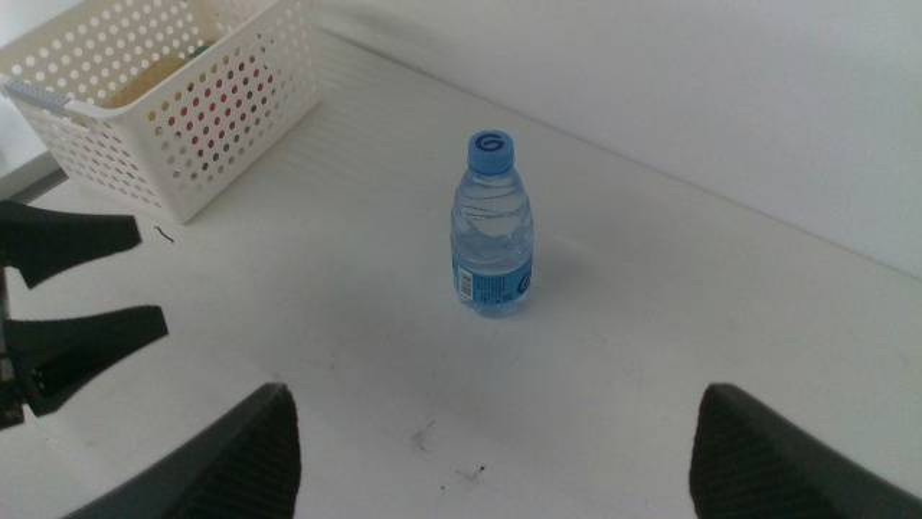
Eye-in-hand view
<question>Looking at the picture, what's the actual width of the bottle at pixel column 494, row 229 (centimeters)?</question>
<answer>6.1 centimeters</answer>
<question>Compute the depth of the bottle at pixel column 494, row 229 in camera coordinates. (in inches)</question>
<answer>18.3 inches</answer>
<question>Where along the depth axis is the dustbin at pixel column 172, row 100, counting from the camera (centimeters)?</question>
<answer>53.9 centimeters</answer>
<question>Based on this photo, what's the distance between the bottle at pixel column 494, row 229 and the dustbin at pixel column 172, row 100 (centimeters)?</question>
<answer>29.3 centimeters</answer>
